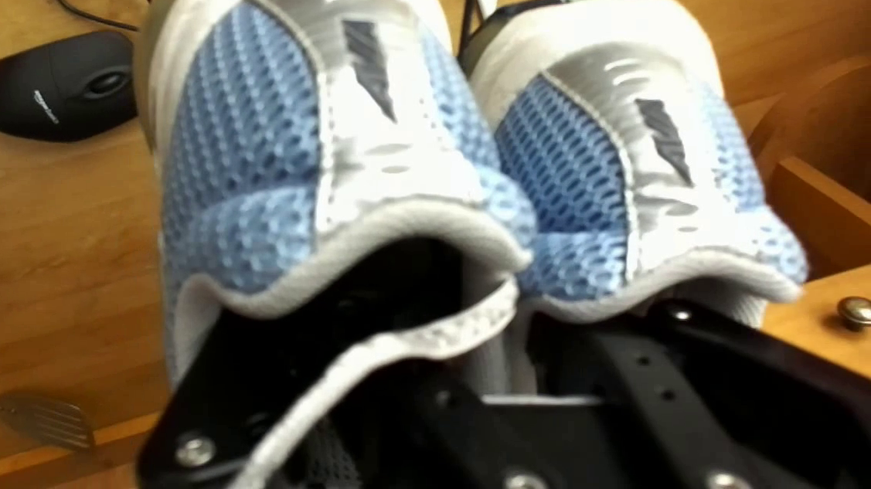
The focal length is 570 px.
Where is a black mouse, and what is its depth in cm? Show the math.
Position in the image: (52, 92)
Edge pixels: (46, 44), (68, 140)
Apparent size = sqrt((68 - 46)^2 + (140 - 44)^2) = 98 px
Real size ≈ 5.9 cm
Distance = focal length * real size / apparent size = 570 * 5.9 / 98 = 34.3 cm
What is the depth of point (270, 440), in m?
0.09
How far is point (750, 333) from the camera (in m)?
0.11
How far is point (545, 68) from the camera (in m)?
0.15
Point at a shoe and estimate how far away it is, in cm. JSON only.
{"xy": [590, 61], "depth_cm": 14.1}
